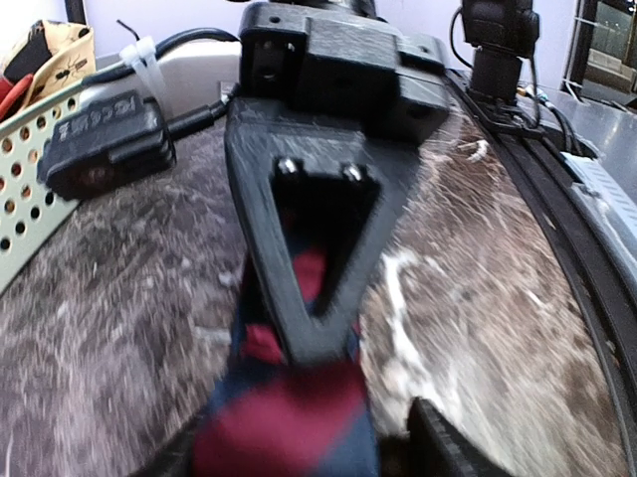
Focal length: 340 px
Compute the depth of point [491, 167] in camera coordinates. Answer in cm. Around 24.0 cm.
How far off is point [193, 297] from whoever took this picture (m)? Maybe 0.146 m.
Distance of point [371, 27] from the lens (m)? Its depth is about 0.087 m.
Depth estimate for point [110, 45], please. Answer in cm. 58.2 cm from the camera.
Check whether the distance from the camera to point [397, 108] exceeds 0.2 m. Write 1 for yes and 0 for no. 0
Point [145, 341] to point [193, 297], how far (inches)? Somewhere around 1.2 in.
